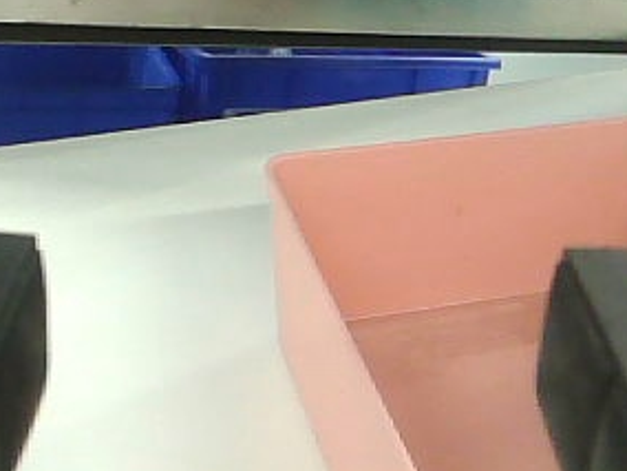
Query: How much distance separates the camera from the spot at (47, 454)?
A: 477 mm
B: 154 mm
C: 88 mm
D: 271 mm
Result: A
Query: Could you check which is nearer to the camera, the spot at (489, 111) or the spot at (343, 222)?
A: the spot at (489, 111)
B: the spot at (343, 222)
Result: B
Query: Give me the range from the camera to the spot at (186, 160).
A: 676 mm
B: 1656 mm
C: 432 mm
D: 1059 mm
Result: A
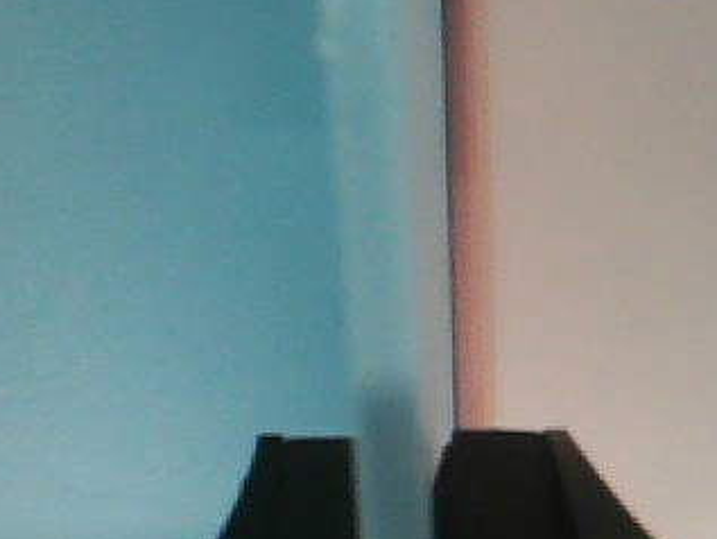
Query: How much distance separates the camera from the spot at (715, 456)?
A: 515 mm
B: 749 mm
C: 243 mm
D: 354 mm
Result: C
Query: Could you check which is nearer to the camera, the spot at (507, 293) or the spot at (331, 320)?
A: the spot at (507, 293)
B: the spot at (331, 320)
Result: B
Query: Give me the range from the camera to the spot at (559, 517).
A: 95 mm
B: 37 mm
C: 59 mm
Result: A
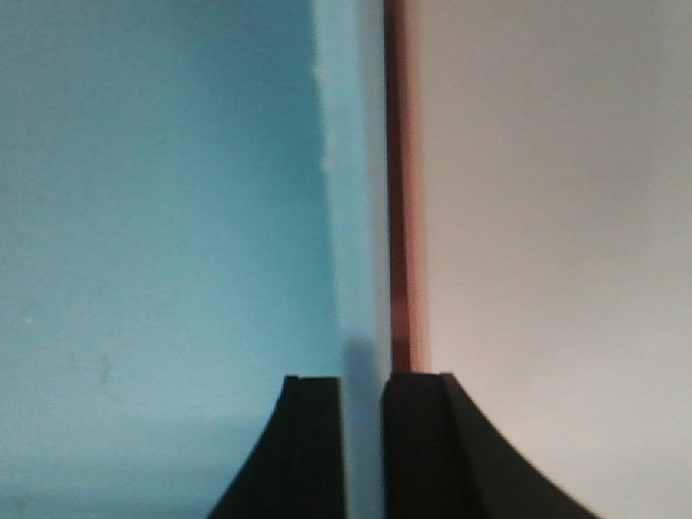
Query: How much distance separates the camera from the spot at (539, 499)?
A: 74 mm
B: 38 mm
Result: A
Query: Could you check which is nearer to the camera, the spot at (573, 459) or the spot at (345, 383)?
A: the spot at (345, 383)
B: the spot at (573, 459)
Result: A
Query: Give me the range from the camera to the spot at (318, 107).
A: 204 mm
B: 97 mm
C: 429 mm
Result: A
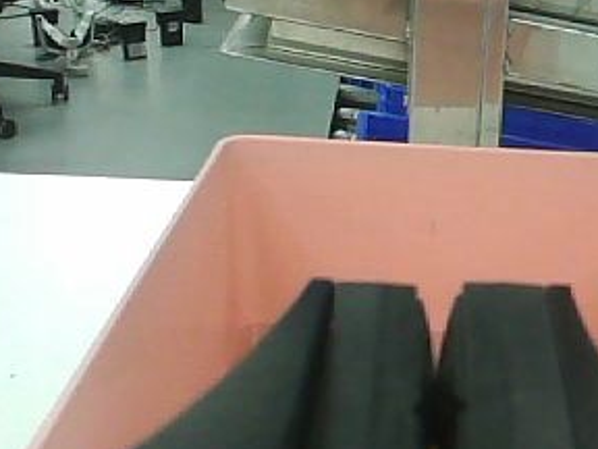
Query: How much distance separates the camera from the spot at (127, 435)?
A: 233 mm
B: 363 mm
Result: B
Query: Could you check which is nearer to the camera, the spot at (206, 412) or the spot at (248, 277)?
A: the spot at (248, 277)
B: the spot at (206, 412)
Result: B
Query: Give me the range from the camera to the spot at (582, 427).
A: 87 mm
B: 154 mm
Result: A
